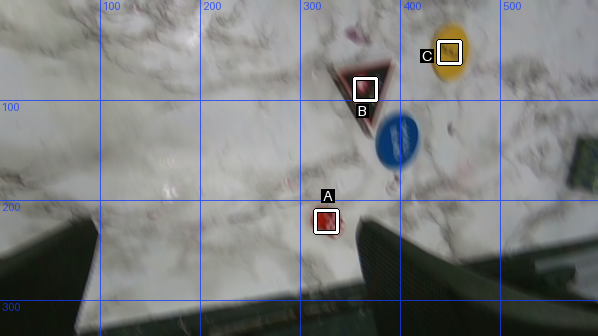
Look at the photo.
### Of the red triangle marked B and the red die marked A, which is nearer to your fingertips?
That would be the red die.

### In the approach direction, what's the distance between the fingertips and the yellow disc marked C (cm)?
About 25.0 centimetres.

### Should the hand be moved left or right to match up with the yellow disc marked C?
My answer: right.

